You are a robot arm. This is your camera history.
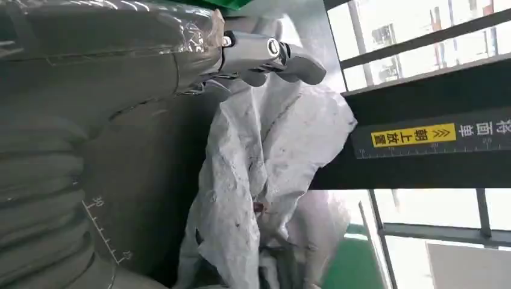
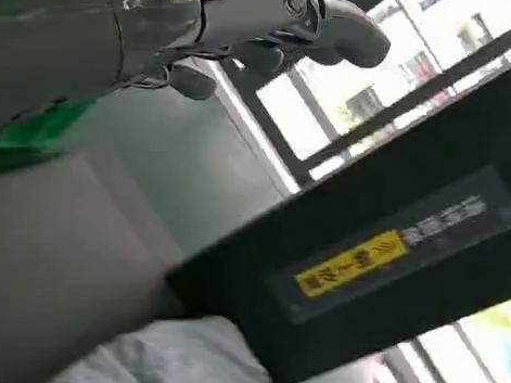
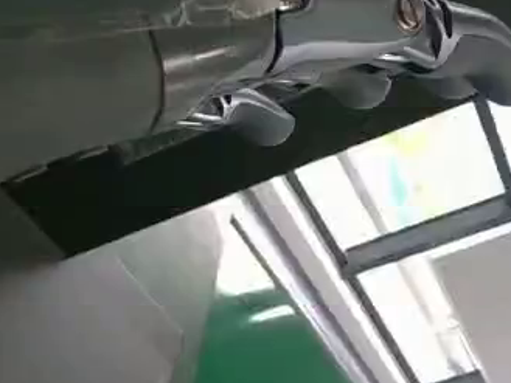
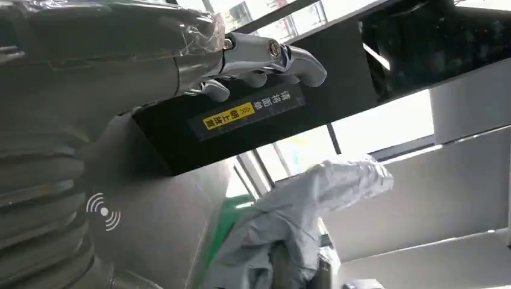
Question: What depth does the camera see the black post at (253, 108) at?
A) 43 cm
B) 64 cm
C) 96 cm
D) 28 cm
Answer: A

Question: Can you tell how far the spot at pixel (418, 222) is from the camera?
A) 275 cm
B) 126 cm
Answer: A

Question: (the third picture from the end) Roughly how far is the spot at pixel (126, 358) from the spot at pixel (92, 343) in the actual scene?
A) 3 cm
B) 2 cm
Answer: A

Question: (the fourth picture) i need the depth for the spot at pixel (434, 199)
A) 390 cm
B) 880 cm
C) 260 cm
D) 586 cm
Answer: C

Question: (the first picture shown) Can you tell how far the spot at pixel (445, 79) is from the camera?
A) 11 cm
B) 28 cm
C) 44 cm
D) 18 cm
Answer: B

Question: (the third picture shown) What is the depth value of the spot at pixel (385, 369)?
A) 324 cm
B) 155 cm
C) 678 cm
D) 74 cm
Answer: A

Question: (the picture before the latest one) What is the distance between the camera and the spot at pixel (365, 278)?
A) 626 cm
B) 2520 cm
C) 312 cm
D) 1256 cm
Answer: C

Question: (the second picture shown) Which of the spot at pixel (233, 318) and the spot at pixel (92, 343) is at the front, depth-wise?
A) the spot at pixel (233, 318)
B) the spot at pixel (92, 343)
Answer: B

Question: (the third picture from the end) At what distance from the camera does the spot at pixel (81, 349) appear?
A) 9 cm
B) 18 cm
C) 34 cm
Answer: C

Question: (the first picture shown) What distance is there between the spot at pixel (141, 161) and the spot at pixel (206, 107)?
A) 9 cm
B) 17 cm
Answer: A

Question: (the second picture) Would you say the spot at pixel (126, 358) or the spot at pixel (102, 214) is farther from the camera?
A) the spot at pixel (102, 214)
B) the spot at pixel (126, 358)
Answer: A

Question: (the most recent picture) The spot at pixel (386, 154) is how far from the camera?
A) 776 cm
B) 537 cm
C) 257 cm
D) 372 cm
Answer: C

